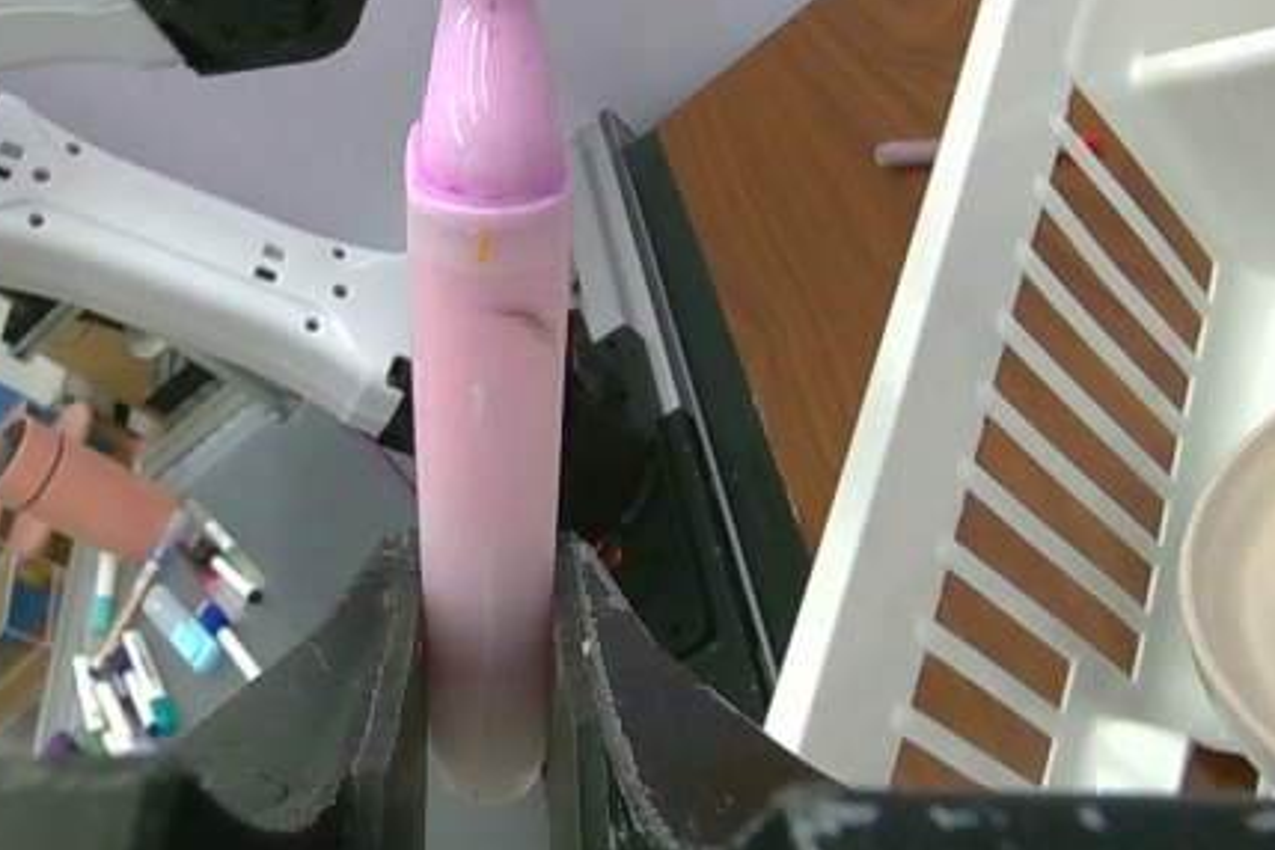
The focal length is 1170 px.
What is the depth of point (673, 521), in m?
0.53
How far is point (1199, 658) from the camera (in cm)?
26.7
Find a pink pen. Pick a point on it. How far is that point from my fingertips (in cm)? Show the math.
Where the fingertips would meet: at (491, 563), depth ≈ 14.9 cm
Pink pen: at (482, 375), depth ≈ 10.4 cm
Ahead = object depth − fingertip depth = 10.4 − 14.9 = -4.5 cm
Right of the fingertips ≈ 0.0 cm
Down from the fingertips ≈ -2.2 cm
Straight-line distance = √(ahead² + right² + down²) = √((-4.5)² + 0.0² + (-2.2)²) = 5.0 cm
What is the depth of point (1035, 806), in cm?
3.4
